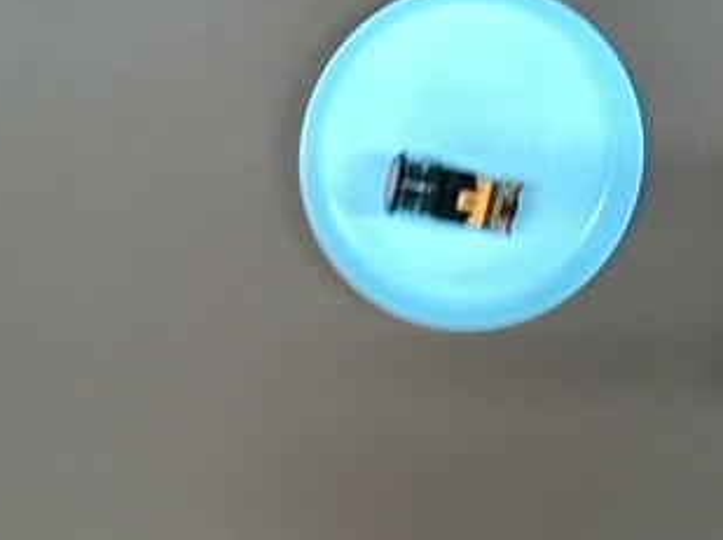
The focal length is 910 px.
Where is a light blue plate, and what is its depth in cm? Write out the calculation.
Pixel: (476, 75)
Edge pixels: (300, 155), (642, 155)
Size in pixels = 642 - 300 = 342 px
Physical size ≈ 18.7 cm
Distance from the camera = focal length * physical size / size in pixels = 910 * 18.7 / 342 = 49.8 cm
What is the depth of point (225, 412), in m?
0.55
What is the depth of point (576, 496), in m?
0.57
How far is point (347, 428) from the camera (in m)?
0.55
